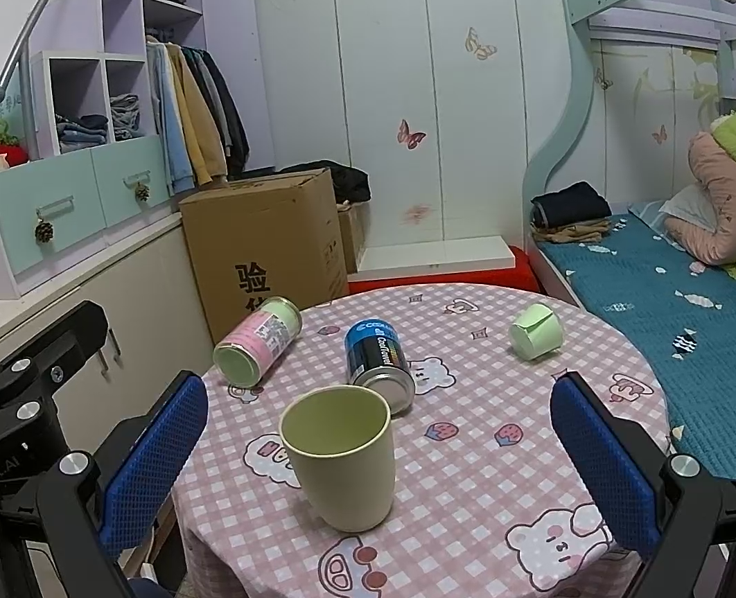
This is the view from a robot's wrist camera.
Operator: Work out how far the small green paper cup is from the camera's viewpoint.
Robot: 18.4 inches from the camera.
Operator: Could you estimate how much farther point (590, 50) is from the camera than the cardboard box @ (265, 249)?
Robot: 7.8 inches behind.
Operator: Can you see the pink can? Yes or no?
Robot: yes
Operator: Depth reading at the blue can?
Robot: Looks like 16.7 inches.
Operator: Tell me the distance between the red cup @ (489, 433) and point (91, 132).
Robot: There isn't a red cup in this view.
